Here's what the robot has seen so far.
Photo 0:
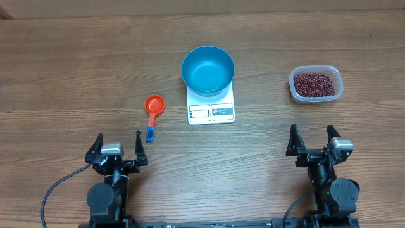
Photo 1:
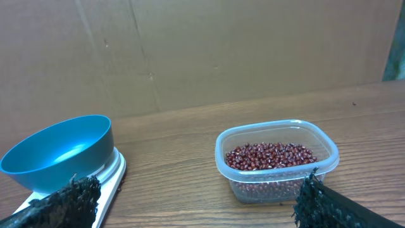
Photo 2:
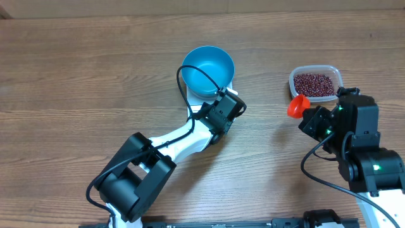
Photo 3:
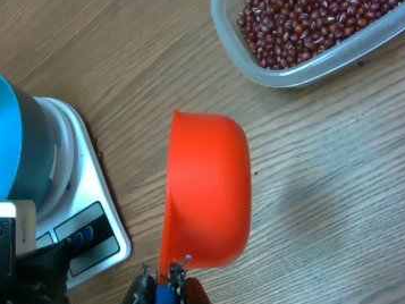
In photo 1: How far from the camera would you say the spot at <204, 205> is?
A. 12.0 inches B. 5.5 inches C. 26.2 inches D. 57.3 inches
A

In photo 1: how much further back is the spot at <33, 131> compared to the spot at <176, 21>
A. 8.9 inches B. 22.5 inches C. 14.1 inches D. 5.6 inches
D

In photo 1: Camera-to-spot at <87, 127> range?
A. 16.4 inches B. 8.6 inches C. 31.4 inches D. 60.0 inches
A

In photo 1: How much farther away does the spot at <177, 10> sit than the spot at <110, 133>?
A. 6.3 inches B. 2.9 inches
A

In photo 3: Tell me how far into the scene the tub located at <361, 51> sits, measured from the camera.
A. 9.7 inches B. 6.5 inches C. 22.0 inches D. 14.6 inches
A

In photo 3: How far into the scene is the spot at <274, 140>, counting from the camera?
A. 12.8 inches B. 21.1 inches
A

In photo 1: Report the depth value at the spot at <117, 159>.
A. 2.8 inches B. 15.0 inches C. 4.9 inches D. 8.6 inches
B

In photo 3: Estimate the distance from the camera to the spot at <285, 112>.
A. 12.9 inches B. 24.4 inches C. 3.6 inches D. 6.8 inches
A

